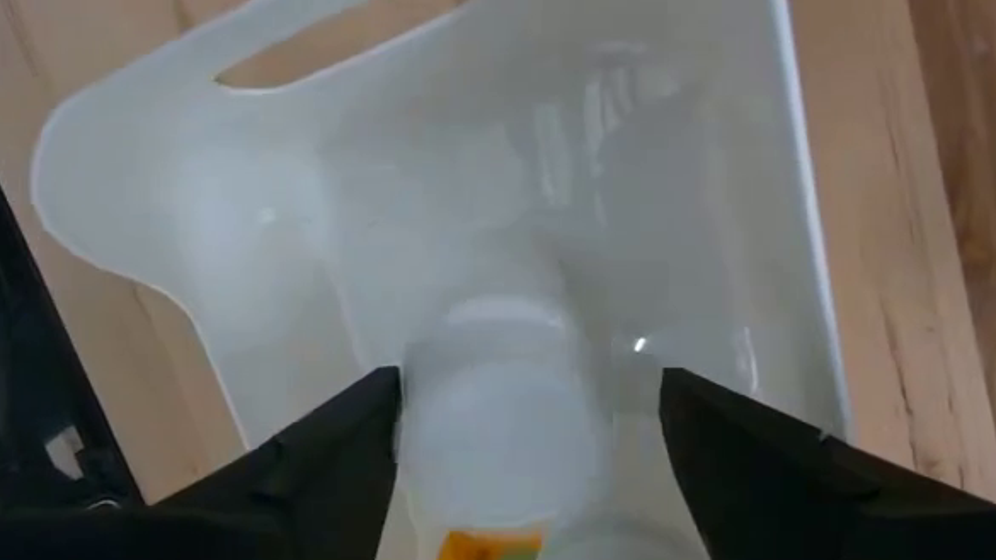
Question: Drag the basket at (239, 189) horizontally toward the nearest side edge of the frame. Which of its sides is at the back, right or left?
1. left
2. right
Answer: 2. right

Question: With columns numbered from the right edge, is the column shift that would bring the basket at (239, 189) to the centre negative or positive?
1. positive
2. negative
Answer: 2. negative

